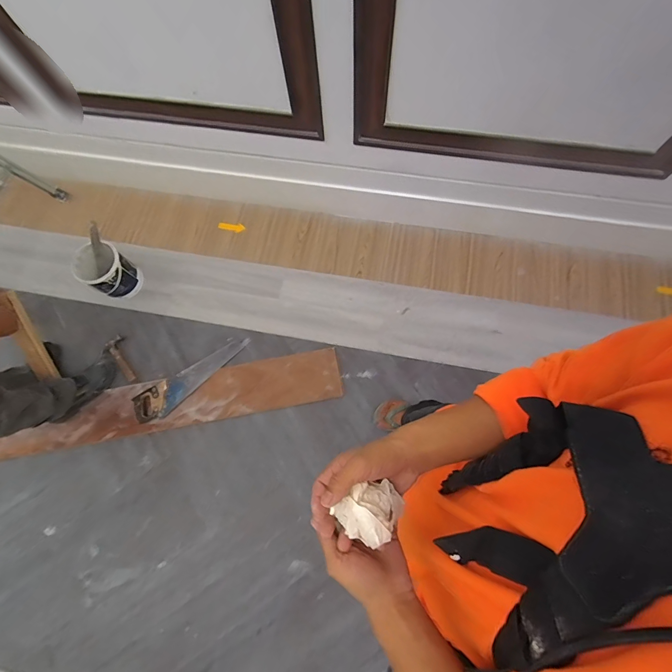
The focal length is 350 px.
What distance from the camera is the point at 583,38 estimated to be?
386 millimetres

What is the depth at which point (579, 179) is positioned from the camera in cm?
105.8

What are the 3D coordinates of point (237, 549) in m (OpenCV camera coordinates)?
(-0.344, 0.747, 1.230)

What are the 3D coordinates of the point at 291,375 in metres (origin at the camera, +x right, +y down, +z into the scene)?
(-0.178, 0.157, 1.407)

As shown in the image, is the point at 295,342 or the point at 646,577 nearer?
the point at 646,577

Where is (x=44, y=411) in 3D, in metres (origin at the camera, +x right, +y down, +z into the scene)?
(-0.943, 0.243, 1.136)

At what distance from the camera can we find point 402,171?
4.091 ft

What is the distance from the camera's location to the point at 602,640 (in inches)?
7.40

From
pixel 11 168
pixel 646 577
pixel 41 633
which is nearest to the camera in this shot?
pixel 646 577

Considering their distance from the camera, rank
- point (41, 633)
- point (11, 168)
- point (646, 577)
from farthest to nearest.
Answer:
point (11, 168) → point (41, 633) → point (646, 577)

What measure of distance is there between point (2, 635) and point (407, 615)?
1561 millimetres

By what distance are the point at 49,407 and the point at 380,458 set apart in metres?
1.253

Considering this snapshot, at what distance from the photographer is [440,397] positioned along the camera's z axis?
1.326 meters

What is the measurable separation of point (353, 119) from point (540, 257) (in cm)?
92.7

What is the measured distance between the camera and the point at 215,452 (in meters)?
1.291

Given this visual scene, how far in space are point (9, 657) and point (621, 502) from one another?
1793 millimetres

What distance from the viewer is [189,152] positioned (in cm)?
138.9

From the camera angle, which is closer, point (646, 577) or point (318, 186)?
point (646, 577)

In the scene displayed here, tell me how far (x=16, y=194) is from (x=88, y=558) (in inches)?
60.71

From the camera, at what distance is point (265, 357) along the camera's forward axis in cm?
140.6

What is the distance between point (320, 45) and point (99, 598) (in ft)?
5.947

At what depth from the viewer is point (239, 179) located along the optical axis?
4.836ft
